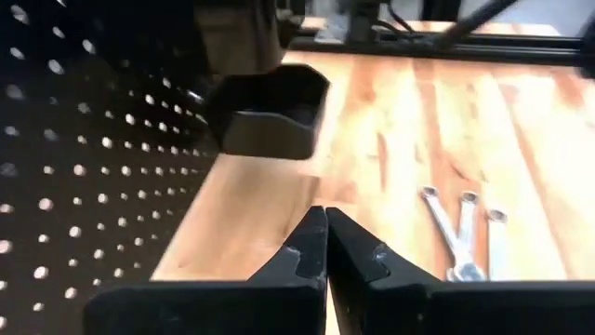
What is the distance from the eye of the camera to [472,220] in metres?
0.306

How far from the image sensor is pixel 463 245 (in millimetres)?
284

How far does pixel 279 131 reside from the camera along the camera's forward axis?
280 millimetres

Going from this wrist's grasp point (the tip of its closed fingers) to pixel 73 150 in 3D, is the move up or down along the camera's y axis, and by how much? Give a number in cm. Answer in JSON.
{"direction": "up", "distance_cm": 3.2}

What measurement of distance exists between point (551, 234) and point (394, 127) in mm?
216

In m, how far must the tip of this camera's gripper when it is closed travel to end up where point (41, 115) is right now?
0.185

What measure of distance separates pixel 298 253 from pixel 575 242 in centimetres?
34.2

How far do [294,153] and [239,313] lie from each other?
0.262 m

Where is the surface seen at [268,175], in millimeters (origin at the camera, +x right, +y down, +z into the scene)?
(-38, 6, 365)

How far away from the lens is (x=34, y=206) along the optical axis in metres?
0.180

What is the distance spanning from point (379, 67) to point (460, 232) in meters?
0.367

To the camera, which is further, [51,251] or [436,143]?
[436,143]

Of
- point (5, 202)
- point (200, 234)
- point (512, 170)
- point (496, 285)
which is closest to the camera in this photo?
point (496, 285)

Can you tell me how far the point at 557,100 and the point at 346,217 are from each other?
1.769 feet

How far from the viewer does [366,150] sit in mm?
392

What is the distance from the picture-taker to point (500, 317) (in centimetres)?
3.5

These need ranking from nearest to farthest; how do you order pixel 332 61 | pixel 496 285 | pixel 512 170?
pixel 496 285 → pixel 512 170 → pixel 332 61

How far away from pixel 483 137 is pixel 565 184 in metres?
0.104

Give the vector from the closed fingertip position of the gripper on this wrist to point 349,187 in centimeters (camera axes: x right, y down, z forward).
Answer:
(4.6, 0.1, 23.6)

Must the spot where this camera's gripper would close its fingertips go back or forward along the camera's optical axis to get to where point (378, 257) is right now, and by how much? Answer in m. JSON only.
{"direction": "back", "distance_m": 0.042}

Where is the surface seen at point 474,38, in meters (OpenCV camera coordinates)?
(0.316, -0.238, 0.539)

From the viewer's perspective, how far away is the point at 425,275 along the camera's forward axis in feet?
0.200

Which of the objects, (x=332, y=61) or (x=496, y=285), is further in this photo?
(x=332, y=61)

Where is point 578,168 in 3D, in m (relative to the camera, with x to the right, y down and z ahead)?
(0.331, -0.002, 0.354)

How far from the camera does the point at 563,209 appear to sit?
311mm

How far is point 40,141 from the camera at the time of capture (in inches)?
7.03

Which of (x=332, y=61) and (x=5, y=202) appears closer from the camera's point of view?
(x=5, y=202)
